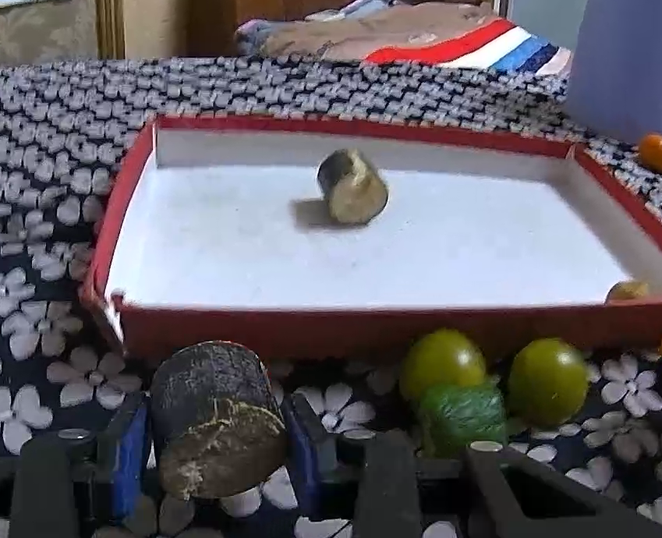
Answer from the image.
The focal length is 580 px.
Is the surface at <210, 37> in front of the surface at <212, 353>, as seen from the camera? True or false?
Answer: False
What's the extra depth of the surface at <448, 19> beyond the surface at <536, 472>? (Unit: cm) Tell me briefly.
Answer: Around 160.4 cm, I think.
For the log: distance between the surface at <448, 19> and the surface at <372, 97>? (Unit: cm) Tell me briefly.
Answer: Around 131.0 cm, point to point.
